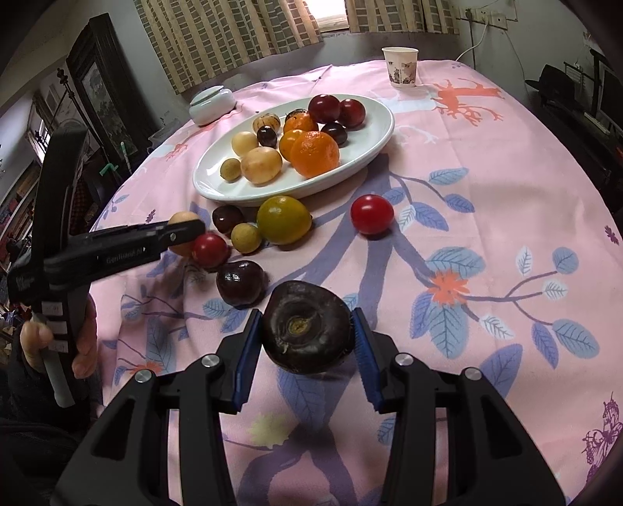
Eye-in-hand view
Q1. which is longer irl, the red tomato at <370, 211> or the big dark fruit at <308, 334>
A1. The big dark fruit.

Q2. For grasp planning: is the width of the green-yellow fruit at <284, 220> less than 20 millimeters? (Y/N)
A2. N.

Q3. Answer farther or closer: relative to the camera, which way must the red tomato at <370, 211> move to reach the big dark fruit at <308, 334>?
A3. Closer.

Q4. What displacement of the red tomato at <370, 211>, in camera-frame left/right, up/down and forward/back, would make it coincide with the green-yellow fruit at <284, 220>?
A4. Left 62 millimeters; down 5 millimeters; forward 13 millimeters.

